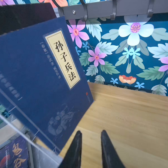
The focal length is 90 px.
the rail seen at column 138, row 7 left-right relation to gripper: right
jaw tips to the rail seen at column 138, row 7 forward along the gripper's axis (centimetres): 19
